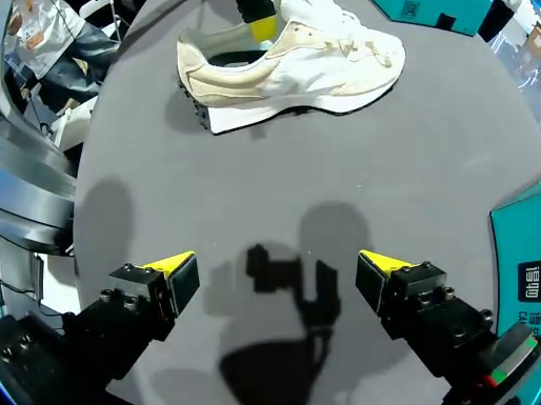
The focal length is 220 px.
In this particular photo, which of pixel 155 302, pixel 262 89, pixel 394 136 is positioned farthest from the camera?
pixel 394 136

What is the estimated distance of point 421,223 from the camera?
8.26 inches

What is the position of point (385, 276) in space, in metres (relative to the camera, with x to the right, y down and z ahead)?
(0.049, 0.033, 0.084)

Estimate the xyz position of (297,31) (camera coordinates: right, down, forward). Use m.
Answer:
(0.023, -0.149, 0.152)

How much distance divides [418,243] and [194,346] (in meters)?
0.275

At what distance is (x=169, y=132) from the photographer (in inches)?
10.54

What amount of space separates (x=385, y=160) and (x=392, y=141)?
29 millimetres

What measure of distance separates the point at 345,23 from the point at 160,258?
1.080 feet

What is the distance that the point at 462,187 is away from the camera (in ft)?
0.688

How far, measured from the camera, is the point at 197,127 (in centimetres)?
26.4

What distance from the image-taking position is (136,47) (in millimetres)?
335

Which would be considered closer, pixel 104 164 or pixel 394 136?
pixel 394 136

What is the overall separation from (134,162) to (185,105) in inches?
4.26

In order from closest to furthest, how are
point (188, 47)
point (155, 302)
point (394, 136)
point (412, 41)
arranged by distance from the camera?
point (155, 302) < point (188, 47) < point (394, 136) < point (412, 41)

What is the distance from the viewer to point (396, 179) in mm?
224

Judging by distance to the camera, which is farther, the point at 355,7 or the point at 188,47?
the point at 355,7

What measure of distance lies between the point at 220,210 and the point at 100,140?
258mm

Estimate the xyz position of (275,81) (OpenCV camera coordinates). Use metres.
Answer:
(0.004, -0.115, 0.191)

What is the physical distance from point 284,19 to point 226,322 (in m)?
0.301

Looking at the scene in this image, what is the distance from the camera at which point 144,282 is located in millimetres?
69

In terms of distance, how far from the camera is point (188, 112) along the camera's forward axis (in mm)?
272

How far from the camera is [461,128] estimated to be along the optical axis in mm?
225

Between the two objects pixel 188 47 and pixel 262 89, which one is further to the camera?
pixel 262 89
